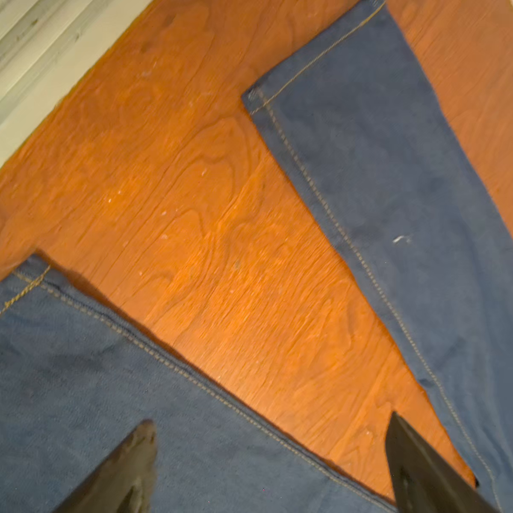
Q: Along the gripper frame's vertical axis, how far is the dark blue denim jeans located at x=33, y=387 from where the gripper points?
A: 68 mm down
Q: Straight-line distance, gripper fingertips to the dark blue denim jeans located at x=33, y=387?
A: ~191 mm
